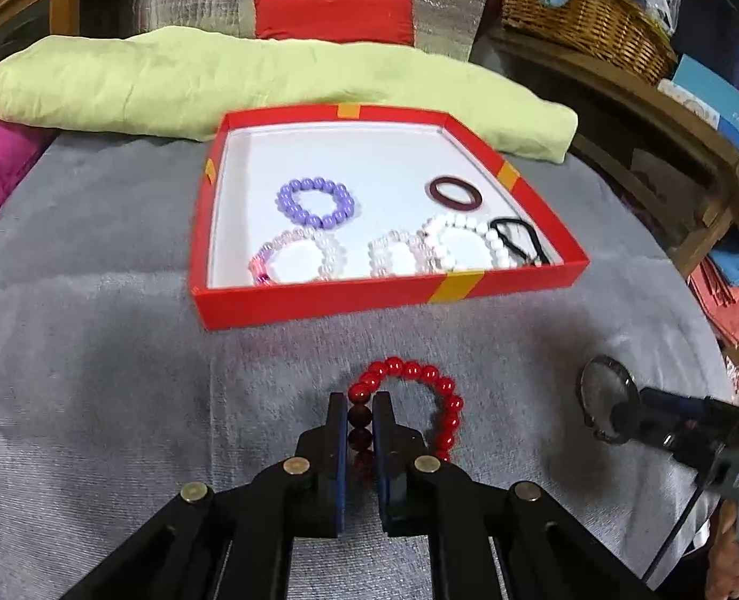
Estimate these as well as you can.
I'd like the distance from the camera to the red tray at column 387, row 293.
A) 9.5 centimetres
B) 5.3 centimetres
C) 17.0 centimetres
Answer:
C) 17.0 centimetres
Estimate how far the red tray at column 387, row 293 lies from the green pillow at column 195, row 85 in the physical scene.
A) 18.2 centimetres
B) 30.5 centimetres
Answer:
B) 30.5 centimetres
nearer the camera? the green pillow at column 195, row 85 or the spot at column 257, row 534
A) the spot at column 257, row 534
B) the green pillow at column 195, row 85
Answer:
A) the spot at column 257, row 534
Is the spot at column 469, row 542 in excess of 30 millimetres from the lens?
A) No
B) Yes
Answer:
B) Yes
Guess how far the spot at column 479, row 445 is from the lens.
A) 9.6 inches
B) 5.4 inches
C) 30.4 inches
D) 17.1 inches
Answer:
B) 5.4 inches
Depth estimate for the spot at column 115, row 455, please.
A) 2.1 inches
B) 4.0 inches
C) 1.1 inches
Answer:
B) 4.0 inches
